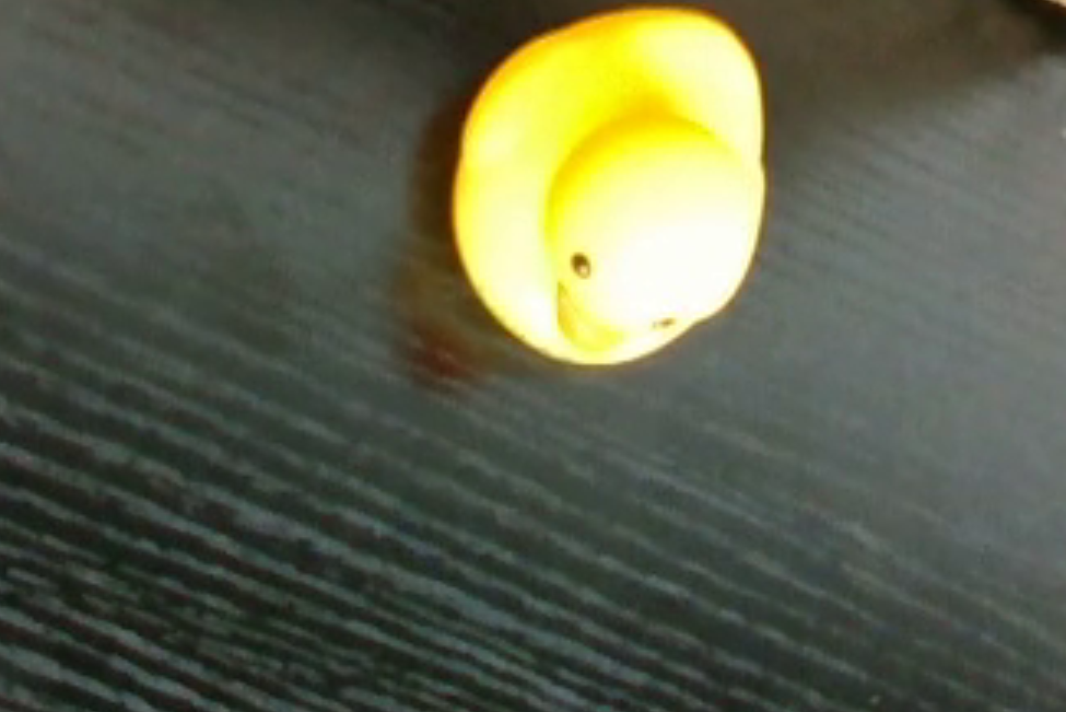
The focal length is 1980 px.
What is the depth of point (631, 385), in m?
0.309
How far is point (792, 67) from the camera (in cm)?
31.8
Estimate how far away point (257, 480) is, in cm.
28.6
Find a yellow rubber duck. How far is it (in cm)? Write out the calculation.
Position in the image: (611, 185)
Edge pixels: (608, 14), (608, 362)
Span in pixels = 362 - 14 = 348 px
Real span ~ 4.9 cm
Depth = focal length * real span / span in pixels = 1980 * 4.9 / 348 = 27.9 cm
